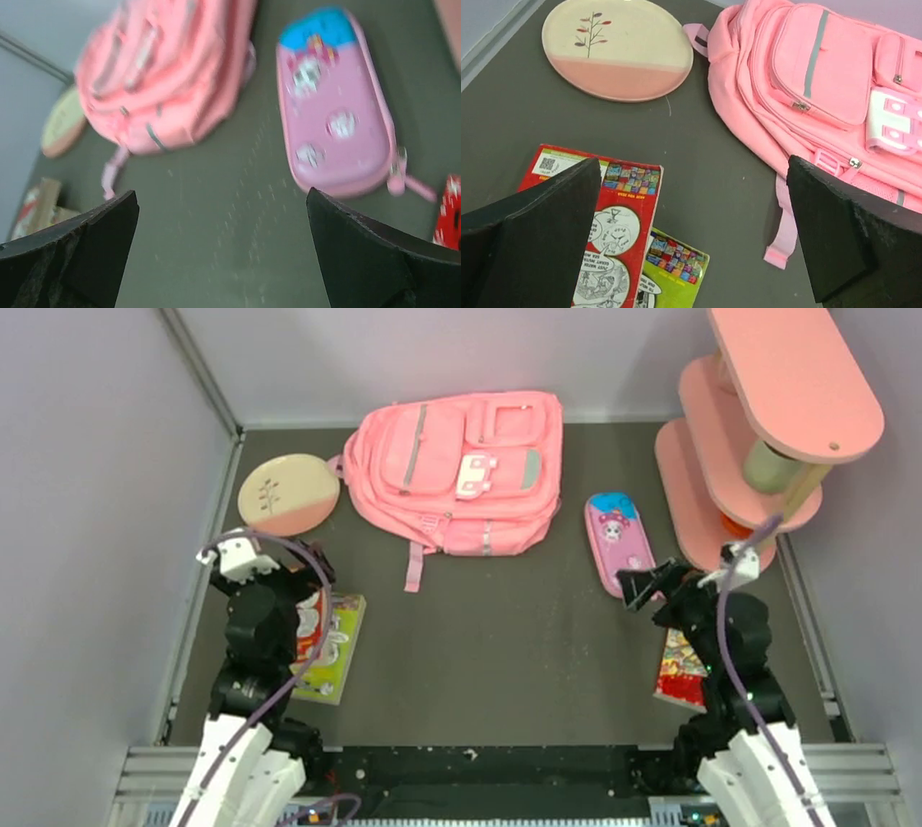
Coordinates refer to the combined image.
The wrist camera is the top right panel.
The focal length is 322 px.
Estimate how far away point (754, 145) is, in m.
0.418
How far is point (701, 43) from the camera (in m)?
0.498
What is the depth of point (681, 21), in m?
0.540
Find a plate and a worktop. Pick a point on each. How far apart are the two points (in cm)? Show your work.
Plate: pixel (617, 43), depth ≈ 45.4 cm
Worktop: pixel (735, 173), depth ≈ 40.7 cm
Difference in the image plane ≈ 23.8 cm
Depth difference = 45.4 - 40.7 = 4.7 cm
Distance = √(difference in the image plane² + depth difference²) = √(23.8² + 4.7²) = 24.3 cm
